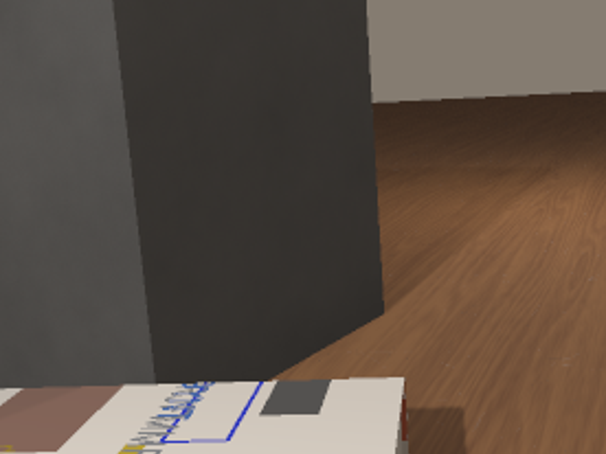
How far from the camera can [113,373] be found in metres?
0.368

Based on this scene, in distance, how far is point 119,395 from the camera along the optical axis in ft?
1.034

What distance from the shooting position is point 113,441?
0.898 feet

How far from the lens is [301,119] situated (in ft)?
1.449

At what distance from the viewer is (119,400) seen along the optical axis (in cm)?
31.1

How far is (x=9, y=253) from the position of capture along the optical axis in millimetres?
388
